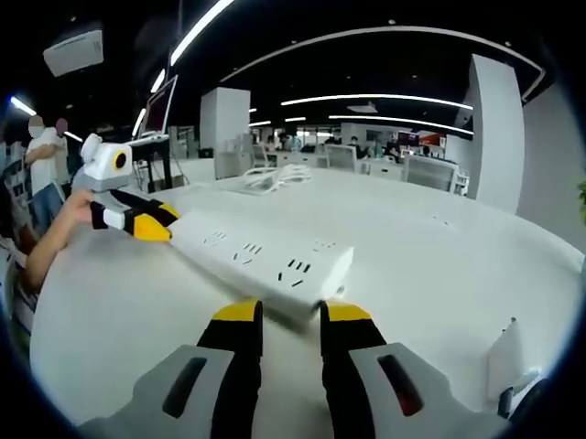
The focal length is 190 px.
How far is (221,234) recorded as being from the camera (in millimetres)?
198

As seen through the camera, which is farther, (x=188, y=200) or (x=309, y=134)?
(x=309, y=134)

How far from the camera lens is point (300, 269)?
0.142 m

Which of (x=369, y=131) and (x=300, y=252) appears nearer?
(x=300, y=252)

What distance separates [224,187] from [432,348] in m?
0.557

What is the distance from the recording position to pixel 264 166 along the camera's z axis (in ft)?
10.755

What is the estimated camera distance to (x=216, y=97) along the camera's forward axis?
3.699 m

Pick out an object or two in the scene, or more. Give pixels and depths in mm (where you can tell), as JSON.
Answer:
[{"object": "coiled white charger cable", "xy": [275, 177]}, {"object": "power strip", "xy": [261, 256], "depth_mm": 161}]

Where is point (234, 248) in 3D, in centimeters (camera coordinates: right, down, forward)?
(-5.3, 2.7, 17.5)

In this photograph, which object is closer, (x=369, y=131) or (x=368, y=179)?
(x=368, y=179)

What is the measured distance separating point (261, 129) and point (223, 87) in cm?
174.8

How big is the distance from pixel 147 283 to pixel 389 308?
219 mm

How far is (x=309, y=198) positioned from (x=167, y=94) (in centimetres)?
66.9

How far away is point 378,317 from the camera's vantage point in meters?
0.124

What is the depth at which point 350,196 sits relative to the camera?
0.466 meters

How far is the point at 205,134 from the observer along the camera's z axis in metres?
4.129

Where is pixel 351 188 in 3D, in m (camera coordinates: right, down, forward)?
(0.178, -0.090, 0.557)

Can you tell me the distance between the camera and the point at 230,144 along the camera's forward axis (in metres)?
4.180
